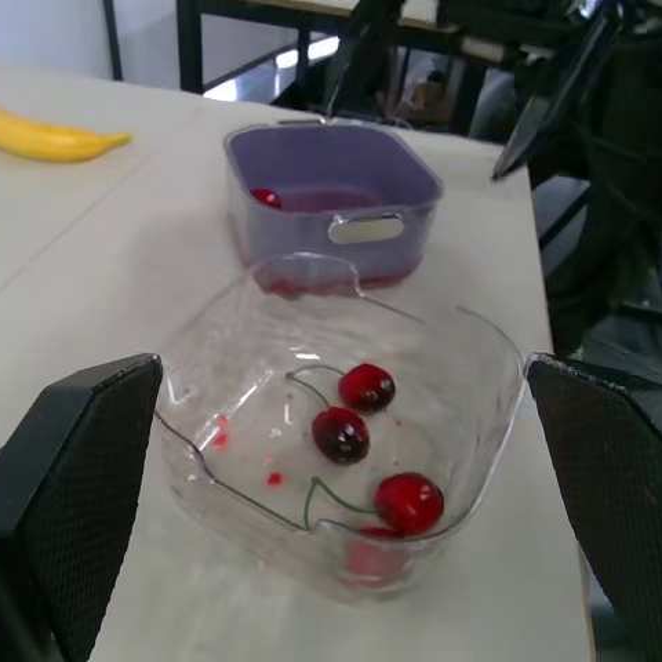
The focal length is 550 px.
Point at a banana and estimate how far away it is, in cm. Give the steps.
Location: (39, 135)
Endpoints: (37, 159), (45, 123)
Size in pixels = √((45 - 37)² + (159 - 123)²) = 37 px
True size ≈ 3.7 cm
Distance = focal length · true size / size in pixels = 550 · 3.7 / 37 = 55.0 cm
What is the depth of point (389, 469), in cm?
29.9
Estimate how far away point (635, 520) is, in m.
0.070
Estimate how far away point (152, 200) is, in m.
0.493
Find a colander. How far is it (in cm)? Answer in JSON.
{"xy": [404, 193], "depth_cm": 45.0}
